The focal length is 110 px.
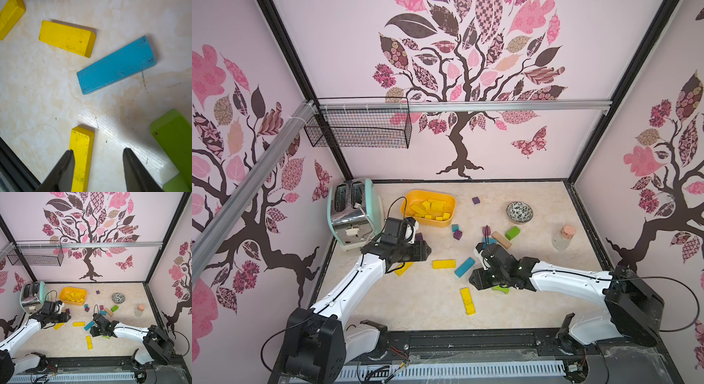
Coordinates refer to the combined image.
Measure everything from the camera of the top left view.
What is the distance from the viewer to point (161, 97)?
12.0 cm

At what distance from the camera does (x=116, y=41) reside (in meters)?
0.139

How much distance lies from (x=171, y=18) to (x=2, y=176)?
404 mm

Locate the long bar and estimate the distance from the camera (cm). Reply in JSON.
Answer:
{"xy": [81, 160], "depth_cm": 15.2}

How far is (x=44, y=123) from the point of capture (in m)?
0.199

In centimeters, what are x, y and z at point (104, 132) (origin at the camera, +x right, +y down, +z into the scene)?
(1.1, 4.5, 15.1)

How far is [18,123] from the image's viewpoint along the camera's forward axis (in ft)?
0.756

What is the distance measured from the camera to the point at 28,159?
222 millimetres

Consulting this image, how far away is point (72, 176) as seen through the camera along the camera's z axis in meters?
0.093

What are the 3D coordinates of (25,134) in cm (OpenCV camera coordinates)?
(-13.5, 6.9, 22.2)

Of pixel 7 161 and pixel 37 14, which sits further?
pixel 7 161

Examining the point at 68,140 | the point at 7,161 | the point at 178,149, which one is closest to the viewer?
the point at 178,149

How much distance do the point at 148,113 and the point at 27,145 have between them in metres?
0.224

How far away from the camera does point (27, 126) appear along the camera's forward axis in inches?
8.63

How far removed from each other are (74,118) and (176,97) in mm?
133

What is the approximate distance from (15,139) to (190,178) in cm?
28.3

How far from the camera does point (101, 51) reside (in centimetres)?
14.7

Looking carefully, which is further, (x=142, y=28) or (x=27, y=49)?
(x=27, y=49)
